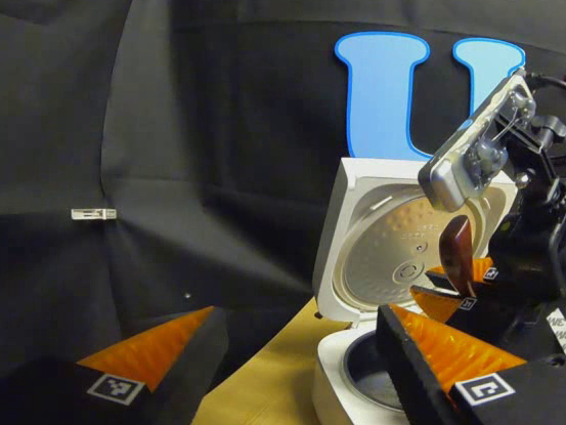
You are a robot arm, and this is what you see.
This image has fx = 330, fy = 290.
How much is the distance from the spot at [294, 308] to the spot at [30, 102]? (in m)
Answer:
0.802 m
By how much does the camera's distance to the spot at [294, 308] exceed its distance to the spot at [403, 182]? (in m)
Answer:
0.534 m
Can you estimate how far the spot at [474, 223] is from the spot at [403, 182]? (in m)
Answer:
0.148 m
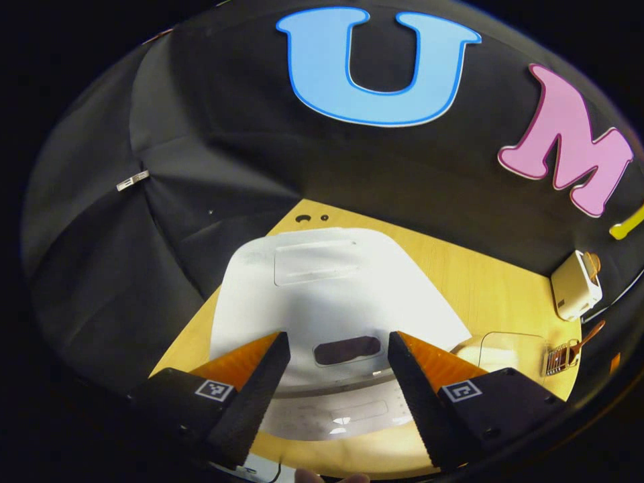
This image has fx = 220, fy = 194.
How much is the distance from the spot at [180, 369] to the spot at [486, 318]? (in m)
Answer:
0.701 m
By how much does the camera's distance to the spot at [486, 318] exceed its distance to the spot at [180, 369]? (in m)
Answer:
0.099 m
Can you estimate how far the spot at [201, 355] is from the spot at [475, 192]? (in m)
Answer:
0.667 m
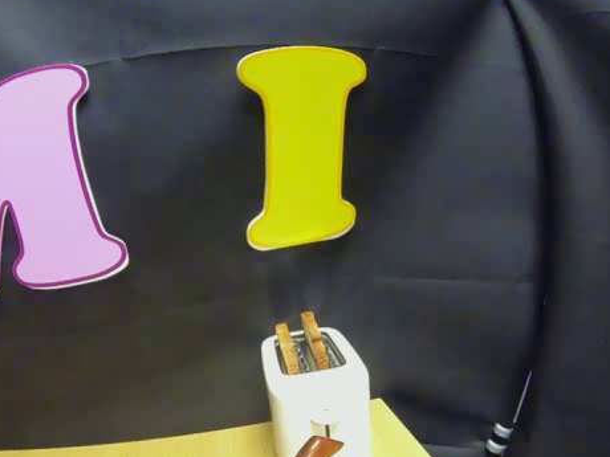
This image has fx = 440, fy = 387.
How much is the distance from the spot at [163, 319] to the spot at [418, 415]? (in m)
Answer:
0.475 m
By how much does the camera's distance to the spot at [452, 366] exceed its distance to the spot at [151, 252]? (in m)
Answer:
0.136 m
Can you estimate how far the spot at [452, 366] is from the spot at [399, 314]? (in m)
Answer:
0.140 m
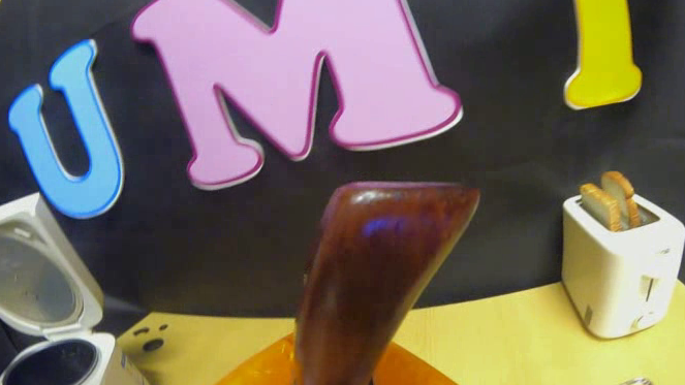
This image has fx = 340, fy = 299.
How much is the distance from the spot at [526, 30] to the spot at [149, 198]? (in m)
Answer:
0.590 m
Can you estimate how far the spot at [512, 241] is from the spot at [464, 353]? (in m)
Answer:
0.203 m
